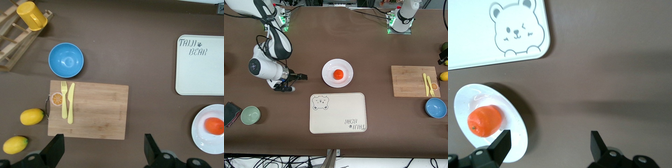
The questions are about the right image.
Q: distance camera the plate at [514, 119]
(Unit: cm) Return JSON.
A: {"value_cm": 33.4}
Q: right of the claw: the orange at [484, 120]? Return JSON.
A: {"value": false}
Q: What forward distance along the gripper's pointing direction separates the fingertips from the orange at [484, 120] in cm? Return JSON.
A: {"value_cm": 13.6}
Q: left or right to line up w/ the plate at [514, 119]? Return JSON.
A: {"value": "left"}
